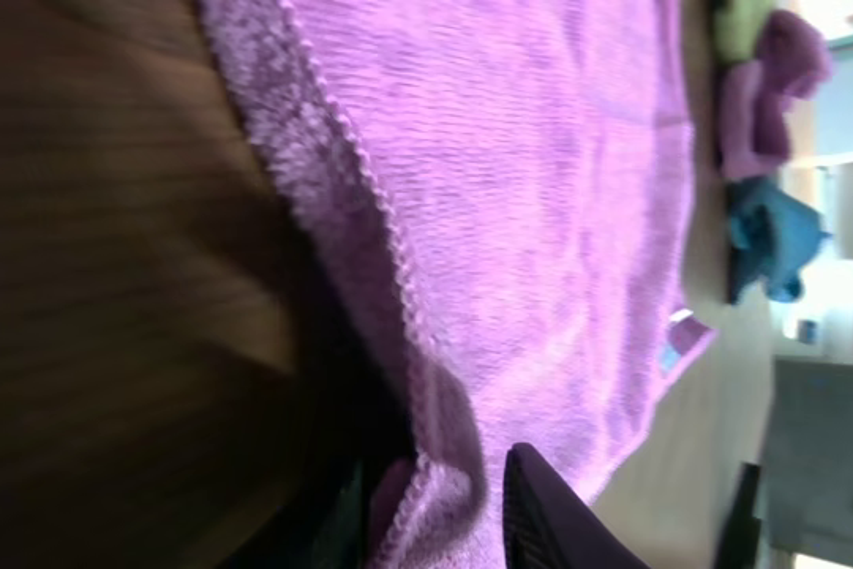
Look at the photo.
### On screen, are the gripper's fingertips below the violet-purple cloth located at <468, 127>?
yes

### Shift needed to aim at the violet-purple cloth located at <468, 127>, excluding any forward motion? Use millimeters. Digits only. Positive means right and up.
[10, 50]

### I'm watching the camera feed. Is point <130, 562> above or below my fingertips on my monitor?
below

